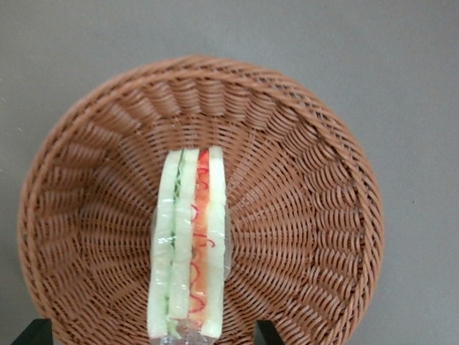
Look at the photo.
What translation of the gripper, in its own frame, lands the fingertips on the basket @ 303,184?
Move the gripper 120 mm right, 56 mm up and 149 mm forward.
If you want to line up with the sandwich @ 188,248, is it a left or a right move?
Right, I think.
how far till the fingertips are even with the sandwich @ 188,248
68 mm forward.
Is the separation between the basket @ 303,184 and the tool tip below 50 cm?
yes
